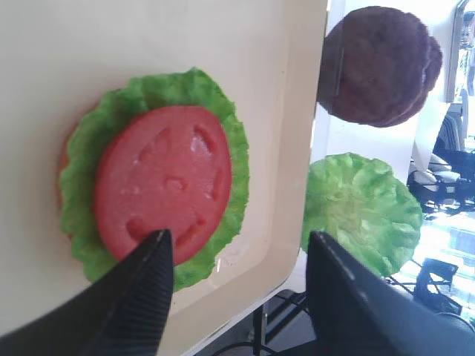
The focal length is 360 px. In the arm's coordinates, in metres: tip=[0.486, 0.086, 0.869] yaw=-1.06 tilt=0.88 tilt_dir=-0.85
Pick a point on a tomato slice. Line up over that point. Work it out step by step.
Tomato slice: at (163, 182)
Spot straight below the gripper: (136, 208)
Gap right in the image ≈ 0.015 m
Gap up in the image ≈ 0.009 m
Image right, in the arm's axes = (cos(yaw), sin(yaw)) = (cos(-1.06), sin(-1.06)) = (0.489, -0.872)
Image up, in the arm's axes = (-sin(yaw), cos(yaw)) = (0.872, 0.489)
Move = gap right × image right + gap up × image up = 0.015 × (0.489, -0.872) + 0.009 × (0.872, 0.489) = (0.015, -0.009) m
New position = tip + move = (0.486, 0.086) + (0.015, -0.009) = (0.501, 0.077) m
Length of the move = √(0.015² + (-0.009)²) = 0.017 m
Lined up before the move (within 0.02 m)? 0.017 < 0.02, so yes
